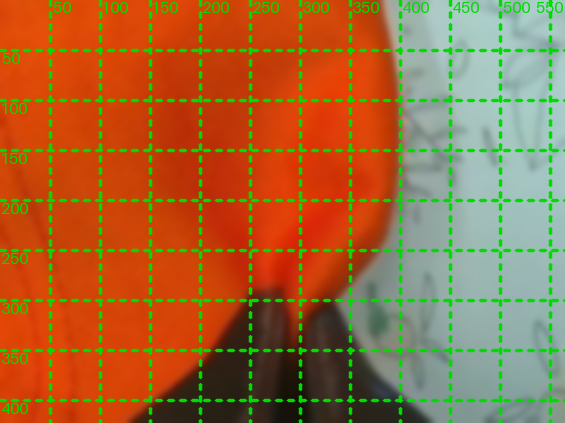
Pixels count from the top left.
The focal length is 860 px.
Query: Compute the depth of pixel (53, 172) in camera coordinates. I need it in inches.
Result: 5.7 inches
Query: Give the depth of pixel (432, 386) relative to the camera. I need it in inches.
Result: 6.7 inches
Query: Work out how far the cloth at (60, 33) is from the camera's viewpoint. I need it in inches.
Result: 5.7 inches
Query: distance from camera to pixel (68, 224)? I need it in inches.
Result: 5.7 inches
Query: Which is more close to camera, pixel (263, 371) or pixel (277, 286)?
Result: pixel (263, 371)
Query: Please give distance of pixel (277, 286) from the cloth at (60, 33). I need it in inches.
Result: 2.2 inches
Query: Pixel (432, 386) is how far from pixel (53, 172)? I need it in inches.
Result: 3.3 inches
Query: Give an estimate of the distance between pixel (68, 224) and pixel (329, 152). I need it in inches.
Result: 1.8 inches
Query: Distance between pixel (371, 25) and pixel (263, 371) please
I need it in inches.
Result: 2.7 inches
